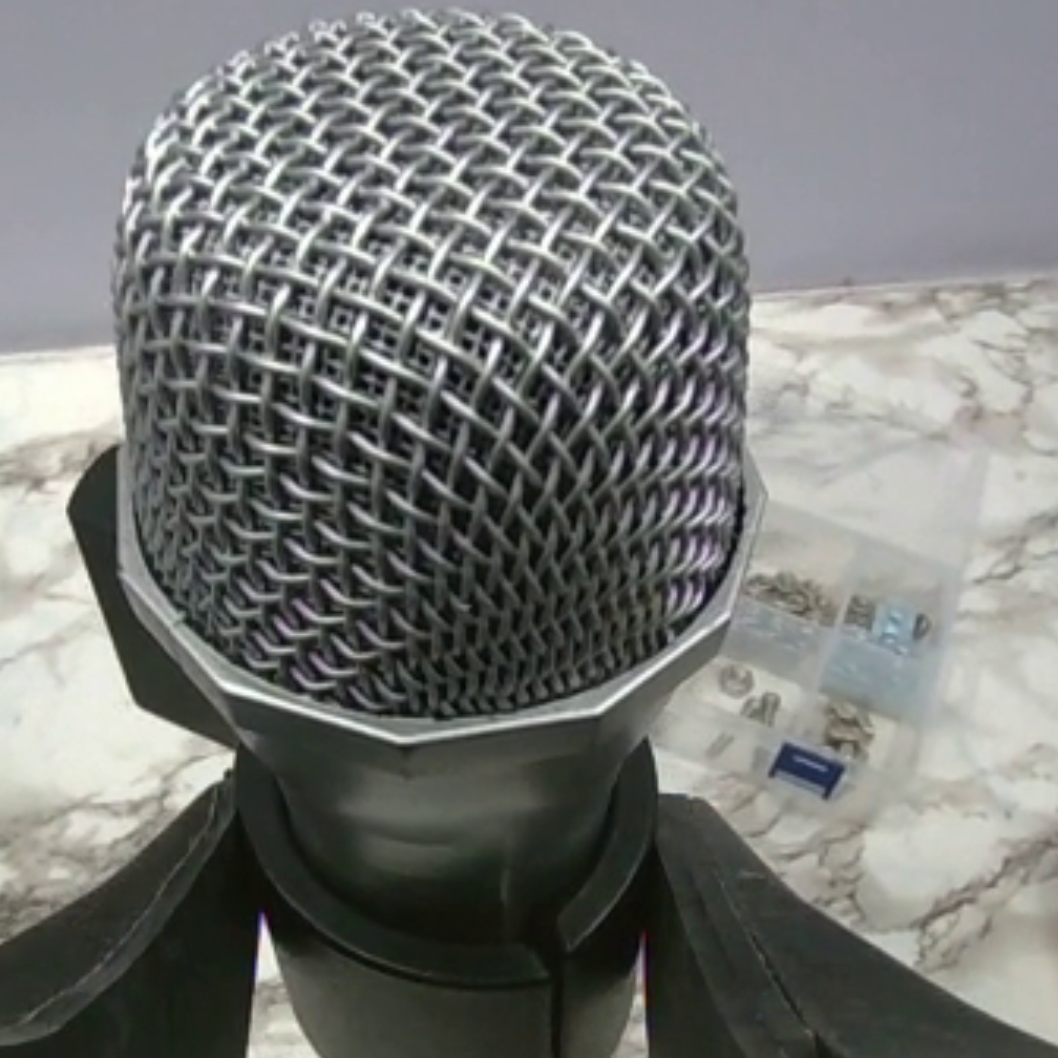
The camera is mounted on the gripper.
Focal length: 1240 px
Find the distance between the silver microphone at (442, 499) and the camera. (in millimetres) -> 80 mm
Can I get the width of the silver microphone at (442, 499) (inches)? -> 1.9 in
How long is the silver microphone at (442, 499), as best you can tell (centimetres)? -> 8.0 cm
